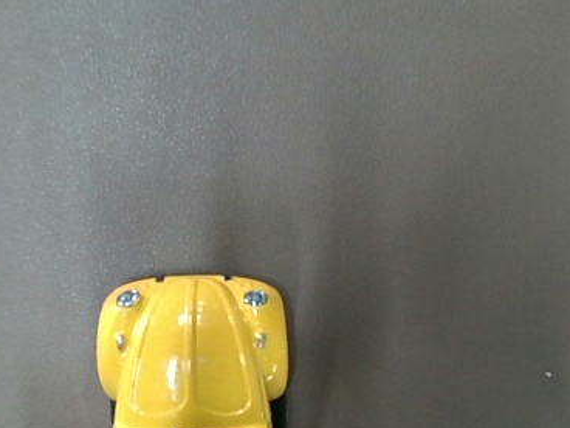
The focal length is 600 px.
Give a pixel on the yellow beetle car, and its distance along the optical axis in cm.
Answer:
[191,416], 13.0 cm

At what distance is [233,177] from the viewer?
160 millimetres

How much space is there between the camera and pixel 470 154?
16.5 cm

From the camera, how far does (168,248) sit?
158 mm

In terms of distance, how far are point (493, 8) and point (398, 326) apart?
0.09 metres

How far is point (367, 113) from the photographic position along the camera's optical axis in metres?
0.16

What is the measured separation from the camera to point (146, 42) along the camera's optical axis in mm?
158

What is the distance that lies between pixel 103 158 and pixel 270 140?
0.04 m

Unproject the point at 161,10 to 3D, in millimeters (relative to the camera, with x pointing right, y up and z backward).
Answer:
(-32, 53, -158)

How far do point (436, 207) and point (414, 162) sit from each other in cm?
1.3

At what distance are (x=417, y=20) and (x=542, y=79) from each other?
0.04m

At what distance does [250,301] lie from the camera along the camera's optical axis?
14.8 cm

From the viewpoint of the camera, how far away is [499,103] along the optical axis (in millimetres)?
166

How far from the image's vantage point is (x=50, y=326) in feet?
0.51

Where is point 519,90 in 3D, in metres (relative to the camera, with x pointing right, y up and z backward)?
(0.061, 0.032, -0.166)
